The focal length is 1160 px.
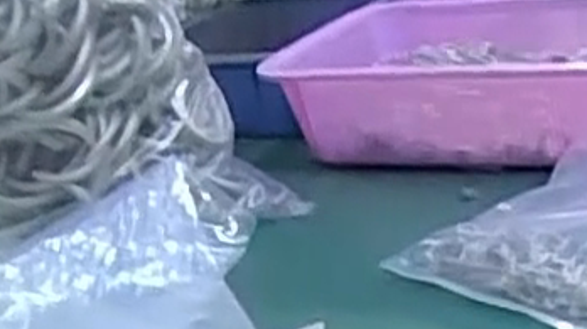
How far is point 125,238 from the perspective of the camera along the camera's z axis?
2.268 feet

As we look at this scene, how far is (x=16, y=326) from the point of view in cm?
64.9

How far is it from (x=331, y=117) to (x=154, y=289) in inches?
9.30

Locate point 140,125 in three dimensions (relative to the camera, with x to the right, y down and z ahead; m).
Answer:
(-0.098, -0.025, 0.751)

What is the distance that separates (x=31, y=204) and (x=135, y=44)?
118 millimetres

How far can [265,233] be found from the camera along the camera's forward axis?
77.9 centimetres

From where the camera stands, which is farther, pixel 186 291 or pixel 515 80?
pixel 515 80

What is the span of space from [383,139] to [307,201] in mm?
77

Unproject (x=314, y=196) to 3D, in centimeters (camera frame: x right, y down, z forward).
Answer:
(1.5, 2.3, 83.0)

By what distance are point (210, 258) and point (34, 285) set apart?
0.101 m

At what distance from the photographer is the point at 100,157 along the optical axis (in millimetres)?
724

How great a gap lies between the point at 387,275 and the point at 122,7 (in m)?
0.231

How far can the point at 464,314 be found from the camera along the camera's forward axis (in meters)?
0.605

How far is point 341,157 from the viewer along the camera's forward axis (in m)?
0.875

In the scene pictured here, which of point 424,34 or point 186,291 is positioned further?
point 424,34

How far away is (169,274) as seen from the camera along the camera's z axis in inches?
26.72

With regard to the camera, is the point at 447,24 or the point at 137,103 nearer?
the point at 137,103

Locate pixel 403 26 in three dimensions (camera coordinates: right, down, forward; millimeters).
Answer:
(94, -118, 986)

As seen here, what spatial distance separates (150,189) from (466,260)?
0.217 meters

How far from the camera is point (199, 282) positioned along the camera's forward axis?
0.675m

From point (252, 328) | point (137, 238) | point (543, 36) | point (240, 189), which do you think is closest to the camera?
point (252, 328)

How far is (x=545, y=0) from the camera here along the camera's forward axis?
0.927 metres

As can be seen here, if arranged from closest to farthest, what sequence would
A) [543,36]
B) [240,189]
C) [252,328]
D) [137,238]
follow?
[252,328], [137,238], [240,189], [543,36]
